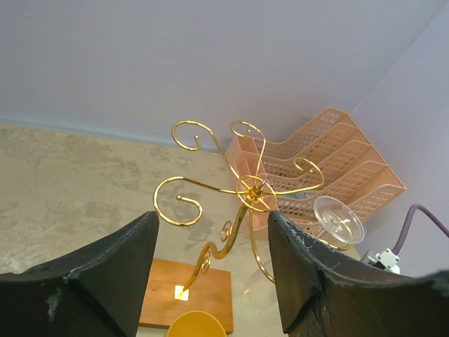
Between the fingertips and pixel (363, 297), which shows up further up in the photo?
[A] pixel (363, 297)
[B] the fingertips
B
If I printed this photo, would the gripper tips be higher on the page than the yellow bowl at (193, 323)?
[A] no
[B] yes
B
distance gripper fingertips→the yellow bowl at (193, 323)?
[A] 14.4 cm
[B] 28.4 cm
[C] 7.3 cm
B
